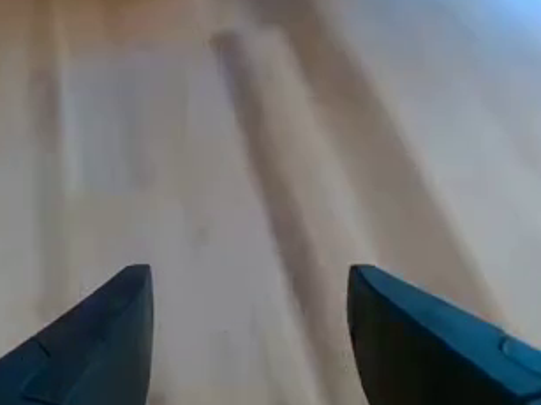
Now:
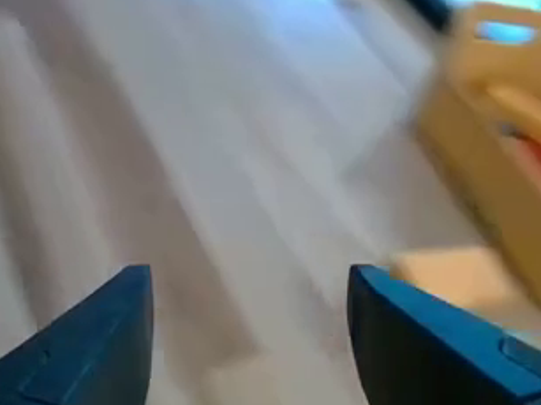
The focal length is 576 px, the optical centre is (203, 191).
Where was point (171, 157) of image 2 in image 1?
[436, 173]
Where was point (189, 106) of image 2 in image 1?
[452, 119]
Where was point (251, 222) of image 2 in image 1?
[526, 248]
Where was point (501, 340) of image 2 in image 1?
on the gripper
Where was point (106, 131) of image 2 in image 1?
[368, 144]
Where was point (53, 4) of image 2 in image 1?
[311, 16]
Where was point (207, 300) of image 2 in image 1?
hidden
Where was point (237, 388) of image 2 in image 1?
out of view
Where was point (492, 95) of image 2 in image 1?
out of view
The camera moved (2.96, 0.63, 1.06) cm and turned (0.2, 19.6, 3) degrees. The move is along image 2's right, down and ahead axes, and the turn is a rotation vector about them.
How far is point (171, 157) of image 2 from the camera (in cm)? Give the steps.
In image 1: (436, 173)
Lens distortion: small
With the camera's turn undone = (436, 173) rotated by (-0.2, -19.6, -3) degrees = (226, 170)
Disparity in x = 226 − 171 = 55 px
Pixels from centre = 226 − 203 = 23 px
Depth = (focal length × move right − pixels from centre × move ahead) / disparity = (576 × 2.96 − 23 × 1.06) / 55 = (1704.96 − 24.38) / 55 = 1680.58 / 55 = 30.6 cm
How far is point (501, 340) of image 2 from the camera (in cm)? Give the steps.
In image 1: it moves with the camera, so can't triangulate
Depth by eye ≈ 7.3 cm
